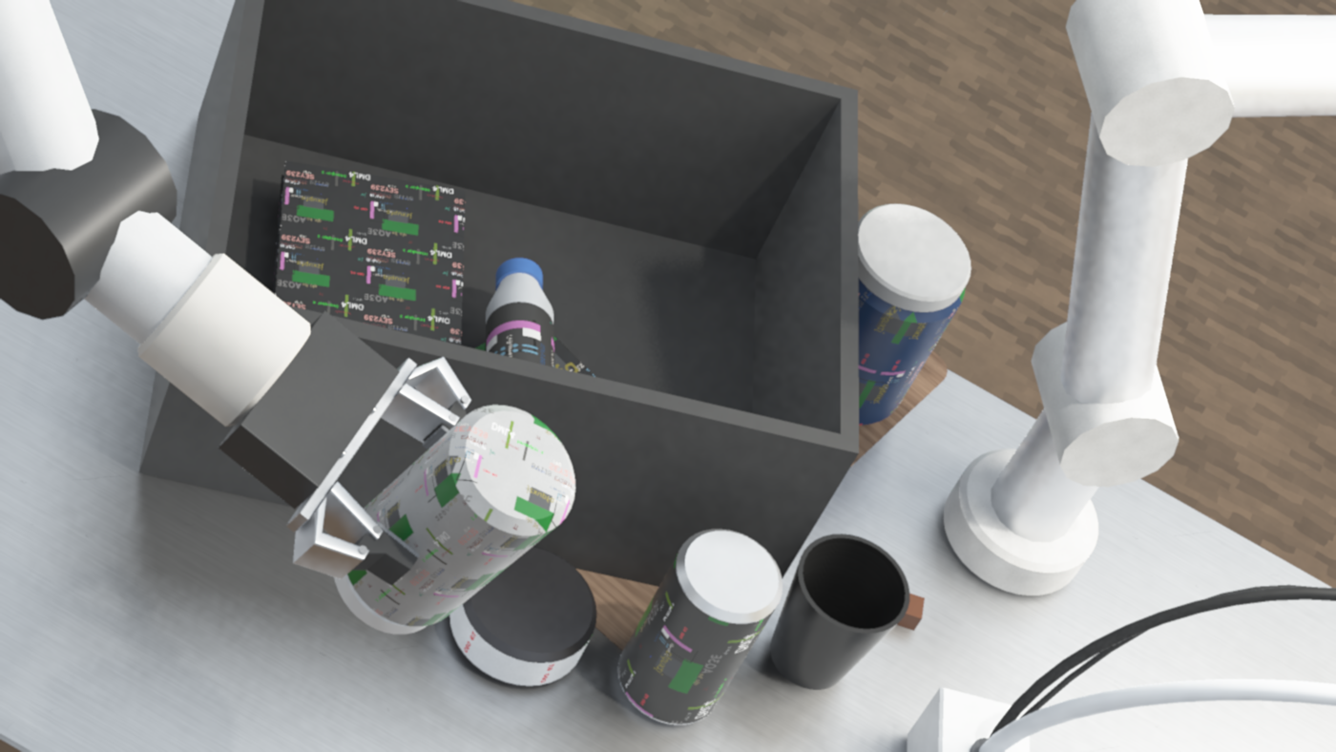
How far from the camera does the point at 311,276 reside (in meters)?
2.151

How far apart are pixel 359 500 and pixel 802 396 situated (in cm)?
28.4

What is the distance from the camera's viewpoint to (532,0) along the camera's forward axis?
3.604 meters

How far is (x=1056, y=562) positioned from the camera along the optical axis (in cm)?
221.4

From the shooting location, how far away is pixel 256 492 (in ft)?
6.829

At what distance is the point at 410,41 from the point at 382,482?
30.1 cm

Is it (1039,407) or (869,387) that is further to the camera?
(1039,407)

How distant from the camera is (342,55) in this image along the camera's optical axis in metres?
2.198

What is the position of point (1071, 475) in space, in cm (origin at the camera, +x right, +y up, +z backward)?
(25.2, -6.2, -213.9)

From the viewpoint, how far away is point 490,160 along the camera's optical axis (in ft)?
7.446

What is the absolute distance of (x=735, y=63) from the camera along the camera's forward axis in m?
2.202

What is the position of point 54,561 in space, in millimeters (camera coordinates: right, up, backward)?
(-360, -109, -2013)

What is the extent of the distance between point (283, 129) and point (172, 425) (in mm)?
294

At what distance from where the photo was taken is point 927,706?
2108 millimetres

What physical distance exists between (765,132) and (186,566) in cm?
48.7

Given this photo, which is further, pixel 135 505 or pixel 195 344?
pixel 135 505

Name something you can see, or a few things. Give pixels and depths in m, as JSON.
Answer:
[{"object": "cup", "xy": [837, 610], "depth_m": 2.148}, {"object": "can", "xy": [528, 620], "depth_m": 2.051}]

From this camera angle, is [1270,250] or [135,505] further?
[1270,250]
